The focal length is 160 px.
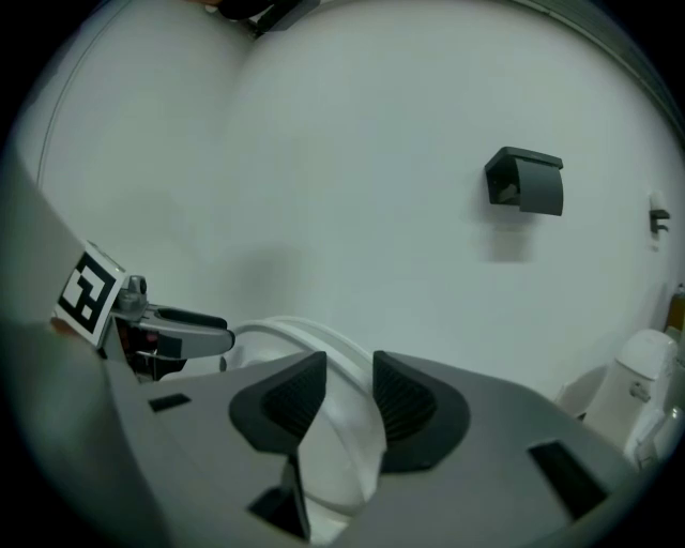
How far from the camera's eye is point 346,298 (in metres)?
0.441

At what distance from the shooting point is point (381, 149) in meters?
0.353

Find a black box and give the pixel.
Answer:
(524, 183)

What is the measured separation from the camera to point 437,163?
0.319 meters

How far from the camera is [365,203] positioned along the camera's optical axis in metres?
0.389

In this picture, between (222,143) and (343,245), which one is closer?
(343,245)

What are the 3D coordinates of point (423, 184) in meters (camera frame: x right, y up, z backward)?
(0.183, 0.209, -0.340)

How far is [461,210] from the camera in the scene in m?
0.320

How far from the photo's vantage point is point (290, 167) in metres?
0.437

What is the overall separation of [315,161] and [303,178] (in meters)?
0.061

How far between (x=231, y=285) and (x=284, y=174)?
48.6 cm

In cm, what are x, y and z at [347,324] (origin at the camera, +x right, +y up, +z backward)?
(0.1, -15.4, -45.1)

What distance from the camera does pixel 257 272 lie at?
53.2 cm

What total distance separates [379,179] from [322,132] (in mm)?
240

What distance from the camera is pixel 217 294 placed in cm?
63.4

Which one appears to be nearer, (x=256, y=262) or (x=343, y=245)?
(x=343, y=245)

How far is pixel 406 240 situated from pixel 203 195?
0.914 meters

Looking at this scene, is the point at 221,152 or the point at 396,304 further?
the point at 221,152
